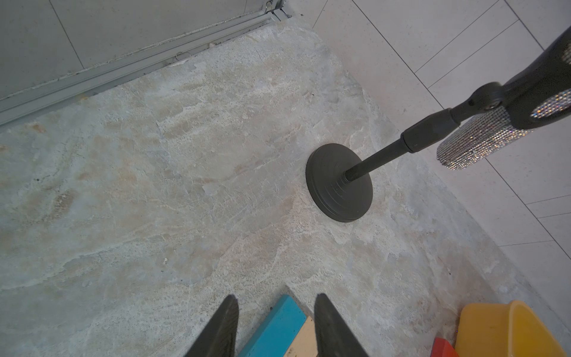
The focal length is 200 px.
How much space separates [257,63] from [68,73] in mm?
233

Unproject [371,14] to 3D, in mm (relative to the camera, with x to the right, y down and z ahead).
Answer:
(167, -286, 353)

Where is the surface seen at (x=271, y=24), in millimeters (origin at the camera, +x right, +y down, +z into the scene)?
(-11, -269, 352)

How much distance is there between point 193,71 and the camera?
10.05 inches

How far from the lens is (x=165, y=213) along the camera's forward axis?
193 mm

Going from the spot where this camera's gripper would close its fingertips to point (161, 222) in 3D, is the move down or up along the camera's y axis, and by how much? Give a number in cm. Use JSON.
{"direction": "up", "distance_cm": 1.9}

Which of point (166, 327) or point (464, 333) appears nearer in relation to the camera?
point (166, 327)

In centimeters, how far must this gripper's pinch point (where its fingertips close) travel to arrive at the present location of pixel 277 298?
12.9

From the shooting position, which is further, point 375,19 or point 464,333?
point 375,19

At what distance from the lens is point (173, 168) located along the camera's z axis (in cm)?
20.8

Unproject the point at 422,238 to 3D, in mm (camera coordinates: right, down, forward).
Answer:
(242, 80, 332)

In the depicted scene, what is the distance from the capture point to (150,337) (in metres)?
0.160

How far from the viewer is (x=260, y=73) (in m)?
0.301

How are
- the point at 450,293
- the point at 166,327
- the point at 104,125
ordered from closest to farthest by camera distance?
the point at 166,327, the point at 104,125, the point at 450,293

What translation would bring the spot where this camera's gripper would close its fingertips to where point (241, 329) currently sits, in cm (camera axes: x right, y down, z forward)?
(-3.4, 7.4, 9.2)

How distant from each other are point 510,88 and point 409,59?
10.62 inches

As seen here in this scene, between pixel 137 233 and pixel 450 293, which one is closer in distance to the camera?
pixel 137 233

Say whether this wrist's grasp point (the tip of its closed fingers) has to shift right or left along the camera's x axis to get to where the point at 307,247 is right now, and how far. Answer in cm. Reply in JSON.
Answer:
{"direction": "right", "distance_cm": 3.6}

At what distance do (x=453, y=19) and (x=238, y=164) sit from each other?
38.6cm

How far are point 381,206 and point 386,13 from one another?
1.015 feet

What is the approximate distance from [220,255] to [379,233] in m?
0.231

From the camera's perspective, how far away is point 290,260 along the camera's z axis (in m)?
0.229

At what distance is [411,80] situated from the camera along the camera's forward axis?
1.217 ft

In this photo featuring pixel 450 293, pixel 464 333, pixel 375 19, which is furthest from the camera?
pixel 375 19

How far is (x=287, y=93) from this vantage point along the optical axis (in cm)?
31.2

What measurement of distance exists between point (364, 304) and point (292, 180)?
0.171 meters

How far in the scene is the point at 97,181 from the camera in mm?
179
